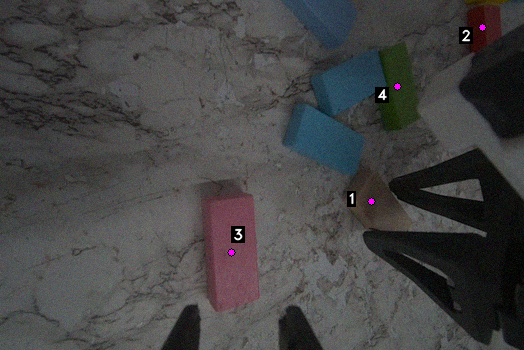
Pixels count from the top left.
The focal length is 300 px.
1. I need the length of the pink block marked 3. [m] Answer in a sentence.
I'd guess 0.062 m.
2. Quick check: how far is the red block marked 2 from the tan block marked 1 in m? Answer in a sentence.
The distance is about 0.209 m.
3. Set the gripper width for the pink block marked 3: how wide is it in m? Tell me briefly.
0.030 m or so.
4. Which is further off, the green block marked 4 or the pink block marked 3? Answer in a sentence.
The green block is deeper.
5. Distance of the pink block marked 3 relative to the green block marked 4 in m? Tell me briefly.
Close to 0.174 m.
